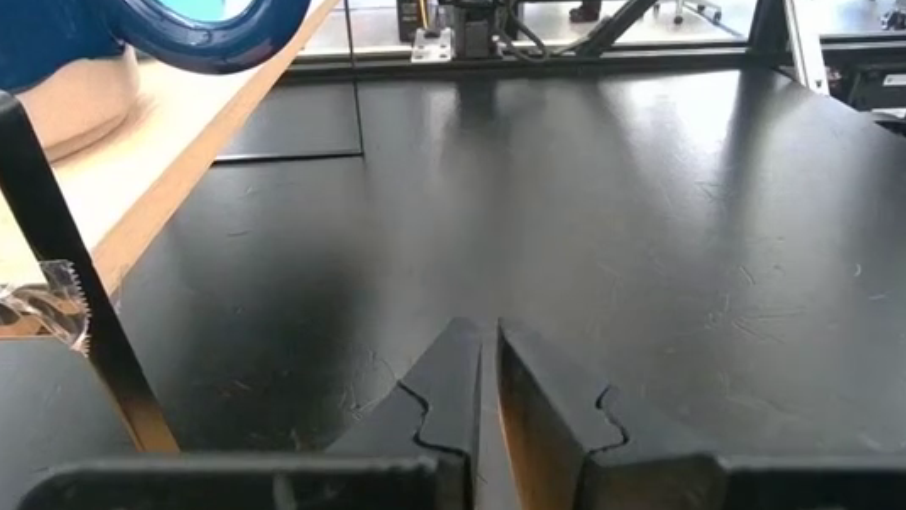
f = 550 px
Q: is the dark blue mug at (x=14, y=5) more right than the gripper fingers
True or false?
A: False
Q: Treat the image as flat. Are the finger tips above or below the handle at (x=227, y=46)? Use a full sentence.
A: The finger tips appear below the handle at (x=227, y=46) in the image.
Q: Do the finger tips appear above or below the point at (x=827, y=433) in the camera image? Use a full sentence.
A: In the camera image, the finger tips are above the point at (x=827, y=433).
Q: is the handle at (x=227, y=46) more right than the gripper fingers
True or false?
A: False
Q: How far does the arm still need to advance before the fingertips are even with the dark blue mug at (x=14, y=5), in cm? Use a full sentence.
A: Ignoring sideways offset, the dark blue mug at (x=14, y=5) is ahead of the fingertips along the approach axis by 3.9 centimetres.
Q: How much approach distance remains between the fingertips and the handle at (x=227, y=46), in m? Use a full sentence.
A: Only counting the approach direction, the handle at (x=227, y=46) is forward of the fingertip plane by 0.067 metres.
